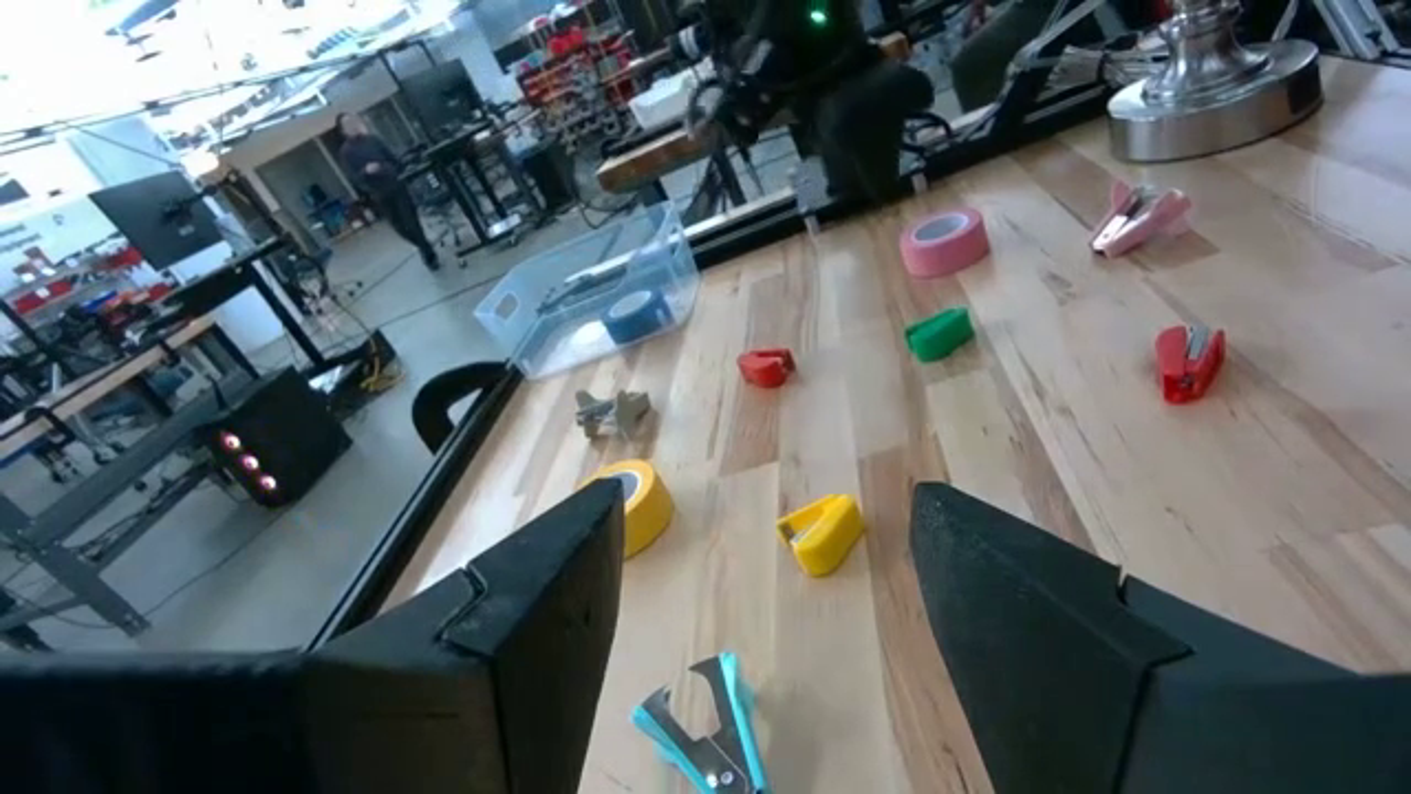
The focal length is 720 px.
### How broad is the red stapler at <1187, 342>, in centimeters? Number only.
2.7

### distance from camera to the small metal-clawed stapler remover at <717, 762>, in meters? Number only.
0.252

